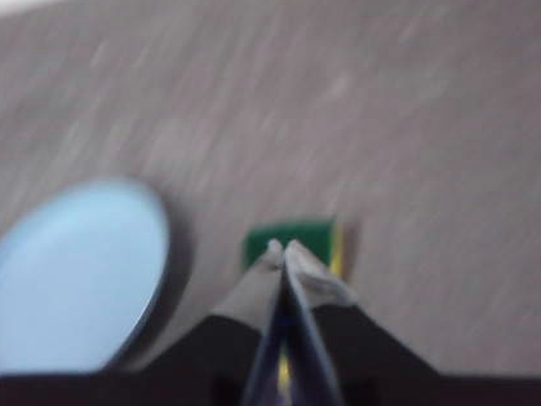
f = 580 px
What is the Euclidean distance from the gripper fingertips to the plate located at (62, 281)?
Answer: Around 41.8 cm.
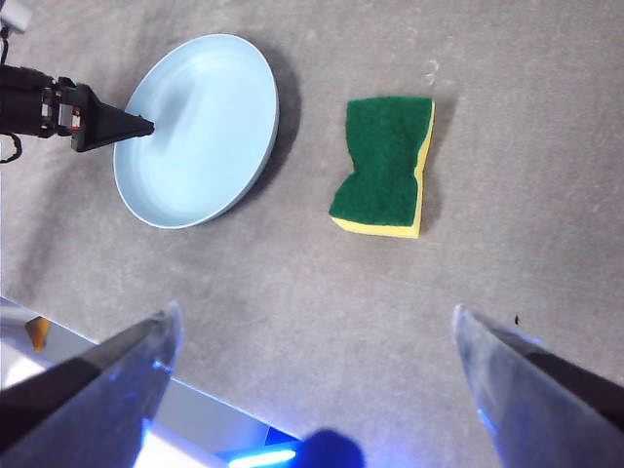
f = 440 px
What is the Euclidean distance from the gripper fingertips to the plate located at (196, 128)?
Answer: Around 36.8 cm.
